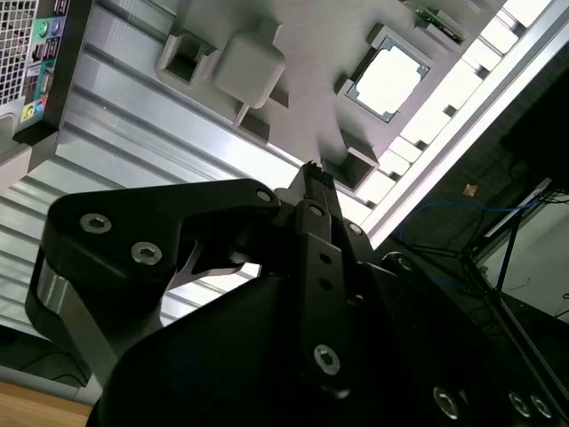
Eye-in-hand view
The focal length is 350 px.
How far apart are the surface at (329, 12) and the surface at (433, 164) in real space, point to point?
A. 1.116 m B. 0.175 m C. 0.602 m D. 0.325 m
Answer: B
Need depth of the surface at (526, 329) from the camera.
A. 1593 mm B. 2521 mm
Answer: A
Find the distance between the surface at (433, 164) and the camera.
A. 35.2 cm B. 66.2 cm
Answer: A
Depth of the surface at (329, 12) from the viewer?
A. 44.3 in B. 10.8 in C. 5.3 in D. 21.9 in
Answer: B
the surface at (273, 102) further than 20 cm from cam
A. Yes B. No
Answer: A
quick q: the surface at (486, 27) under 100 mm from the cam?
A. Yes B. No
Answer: B
